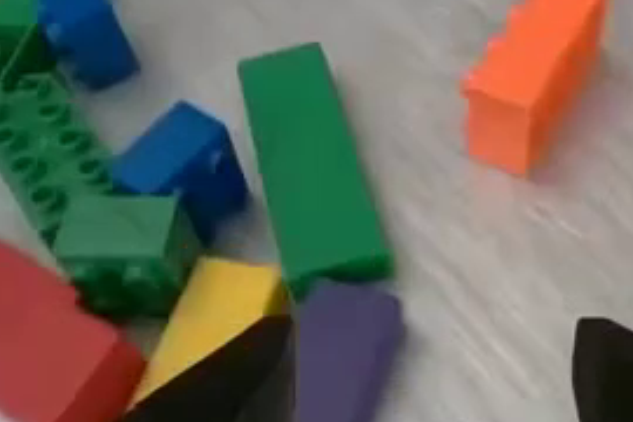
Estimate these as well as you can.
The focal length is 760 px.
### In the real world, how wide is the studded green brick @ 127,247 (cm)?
3.8 centimeters

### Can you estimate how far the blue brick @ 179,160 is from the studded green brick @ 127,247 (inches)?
1.2 inches

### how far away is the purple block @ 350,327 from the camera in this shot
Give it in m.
0.198 meters

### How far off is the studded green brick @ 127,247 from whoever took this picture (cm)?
19.9 centimeters

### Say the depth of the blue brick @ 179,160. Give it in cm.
21.6 centimeters

